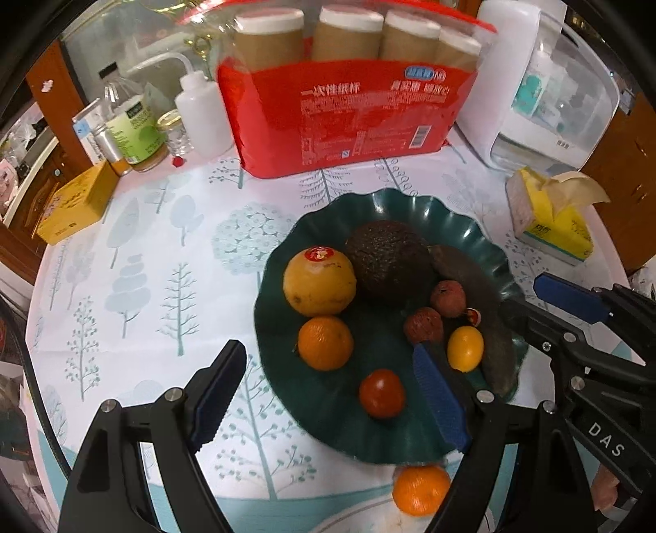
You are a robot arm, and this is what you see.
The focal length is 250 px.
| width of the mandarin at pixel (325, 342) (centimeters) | 3.9 |
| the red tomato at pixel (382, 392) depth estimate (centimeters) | 15.7 |
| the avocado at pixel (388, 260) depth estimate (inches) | 6.5 |
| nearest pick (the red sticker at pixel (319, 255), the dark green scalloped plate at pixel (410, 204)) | red sticker |
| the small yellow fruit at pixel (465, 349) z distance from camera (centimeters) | 16.7 |
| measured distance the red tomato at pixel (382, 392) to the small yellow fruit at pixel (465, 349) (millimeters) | 73 |
